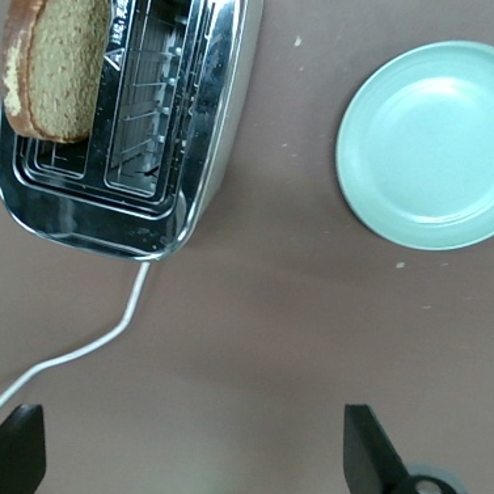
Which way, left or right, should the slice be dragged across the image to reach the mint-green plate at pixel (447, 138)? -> Right
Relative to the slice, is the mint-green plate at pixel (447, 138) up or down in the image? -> Down
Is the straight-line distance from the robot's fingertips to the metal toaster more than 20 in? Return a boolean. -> False
